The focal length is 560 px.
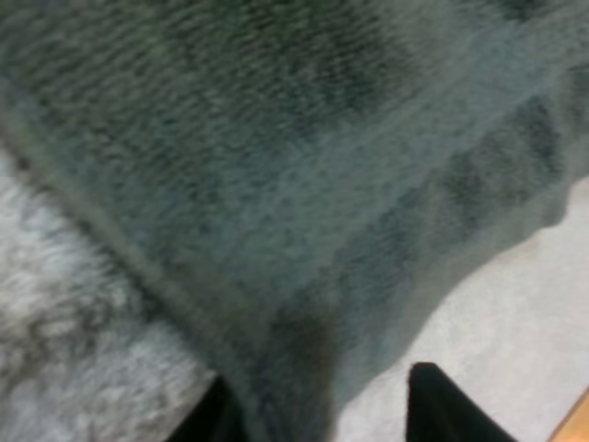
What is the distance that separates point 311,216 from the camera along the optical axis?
0.104m

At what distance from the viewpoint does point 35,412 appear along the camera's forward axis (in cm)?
9.1

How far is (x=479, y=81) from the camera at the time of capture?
0.127 metres

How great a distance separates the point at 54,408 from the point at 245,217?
44 mm

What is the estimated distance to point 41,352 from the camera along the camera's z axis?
90 mm

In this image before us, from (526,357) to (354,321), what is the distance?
0.441ft

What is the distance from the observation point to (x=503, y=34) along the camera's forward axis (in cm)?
13.0

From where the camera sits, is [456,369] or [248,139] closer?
[248,139]

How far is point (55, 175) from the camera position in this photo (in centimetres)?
7.6

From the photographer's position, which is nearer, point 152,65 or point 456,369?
point 152,65

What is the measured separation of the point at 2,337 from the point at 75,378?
0.049ft

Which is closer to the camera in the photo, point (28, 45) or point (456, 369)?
point (28, 45)

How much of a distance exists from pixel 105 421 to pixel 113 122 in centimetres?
5.4

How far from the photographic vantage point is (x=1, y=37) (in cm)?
6.9

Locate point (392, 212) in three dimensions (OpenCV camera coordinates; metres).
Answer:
(0.018, -0.004, 0.118)

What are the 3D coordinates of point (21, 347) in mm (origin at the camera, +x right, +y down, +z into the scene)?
(-44, 18, 88)

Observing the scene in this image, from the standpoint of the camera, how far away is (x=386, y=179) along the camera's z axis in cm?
11.5

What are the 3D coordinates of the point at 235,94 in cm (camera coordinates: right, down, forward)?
(-1.1, -2.2, 9.0)

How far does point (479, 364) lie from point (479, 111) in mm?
102

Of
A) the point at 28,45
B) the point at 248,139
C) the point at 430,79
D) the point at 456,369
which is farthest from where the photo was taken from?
the point at 456,369

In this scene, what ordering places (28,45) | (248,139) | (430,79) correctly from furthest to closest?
(430,79) → (248,139) → (28,45)

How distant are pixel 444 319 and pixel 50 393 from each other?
10.9 centimetres

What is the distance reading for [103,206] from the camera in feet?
0.262
